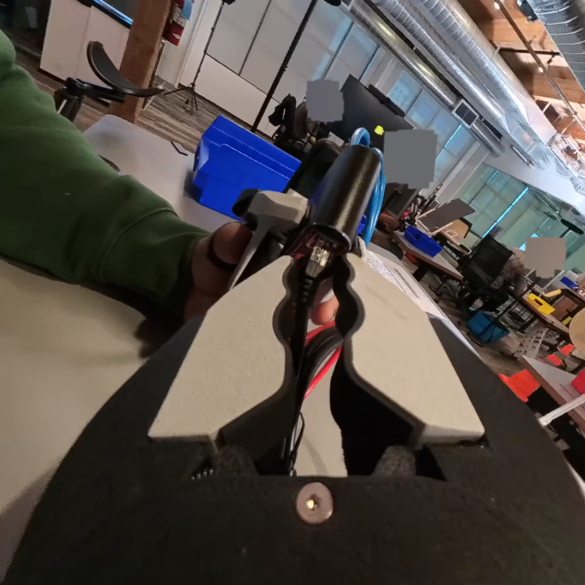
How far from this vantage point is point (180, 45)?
16.041ft

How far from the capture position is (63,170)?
0.262 metres

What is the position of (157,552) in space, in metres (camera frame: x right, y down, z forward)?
(-0.018, 0.036, 0.048)

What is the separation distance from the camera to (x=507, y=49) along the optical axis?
172.55 inches

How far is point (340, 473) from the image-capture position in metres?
0.253

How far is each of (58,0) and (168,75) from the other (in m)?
2.503

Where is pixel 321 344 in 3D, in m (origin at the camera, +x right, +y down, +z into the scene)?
(0.014, 0.022, 0.139)

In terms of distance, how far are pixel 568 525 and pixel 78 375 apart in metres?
0.243

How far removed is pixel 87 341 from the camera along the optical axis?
23.7 centimetres

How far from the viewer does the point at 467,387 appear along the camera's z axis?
0.070 meters

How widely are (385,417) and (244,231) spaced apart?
17.2 centimetres

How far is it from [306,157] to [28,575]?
269mm

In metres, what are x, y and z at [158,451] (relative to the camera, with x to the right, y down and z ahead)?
(-0.025, 0.030, 0.065)

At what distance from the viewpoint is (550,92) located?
4.450 metres

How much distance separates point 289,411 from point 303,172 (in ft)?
0.762

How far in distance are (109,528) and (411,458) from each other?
50 mm

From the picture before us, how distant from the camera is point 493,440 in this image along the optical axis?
2.37 inches

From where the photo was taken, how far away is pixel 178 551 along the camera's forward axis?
48mm
